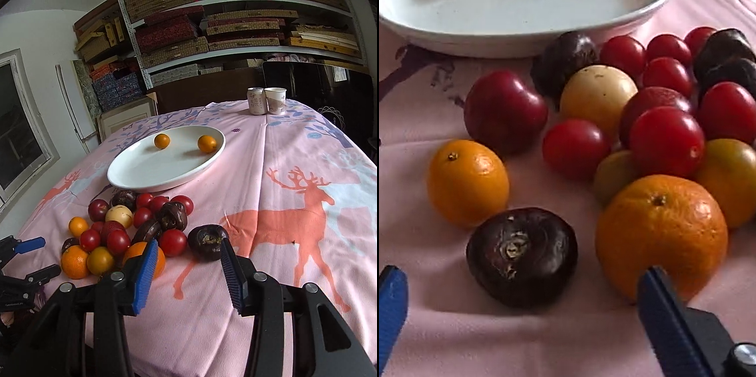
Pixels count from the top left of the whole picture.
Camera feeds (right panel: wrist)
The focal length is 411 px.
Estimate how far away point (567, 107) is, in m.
0.205
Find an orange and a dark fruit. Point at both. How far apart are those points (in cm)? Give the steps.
Orange: pixel (661, 235), depth ≈ 12.1 cm
Dark fruit: pixel (521, 256), depth ≈ 14.5 cm
Offset across the image ≈ 4.5 cm
Depth offset = 14.5 − 12.1 = 2.4 cm
Total distance = √(offset across the image² + depth offset²) = √(4.5² + 2.4²) = 5.1 cm
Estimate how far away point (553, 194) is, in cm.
18.9
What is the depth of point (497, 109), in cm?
19.3
